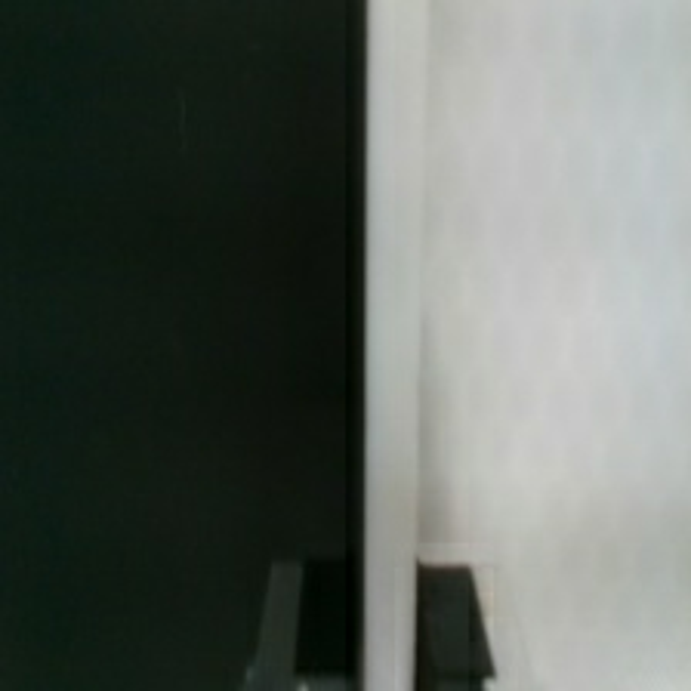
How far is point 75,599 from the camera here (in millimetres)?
113

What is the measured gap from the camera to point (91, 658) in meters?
0.12

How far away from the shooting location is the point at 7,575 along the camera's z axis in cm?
11.4

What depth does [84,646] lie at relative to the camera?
115 mm

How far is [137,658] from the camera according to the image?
0.373ft
